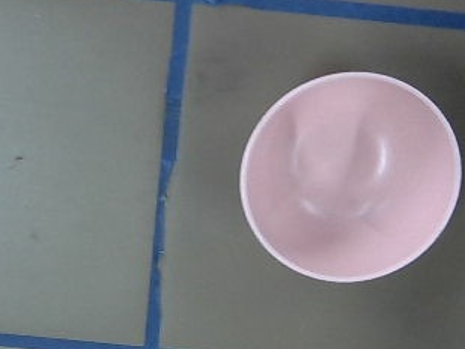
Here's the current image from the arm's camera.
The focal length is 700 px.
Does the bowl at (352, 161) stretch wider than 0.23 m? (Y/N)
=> N
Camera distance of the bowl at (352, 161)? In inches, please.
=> 16.9 in
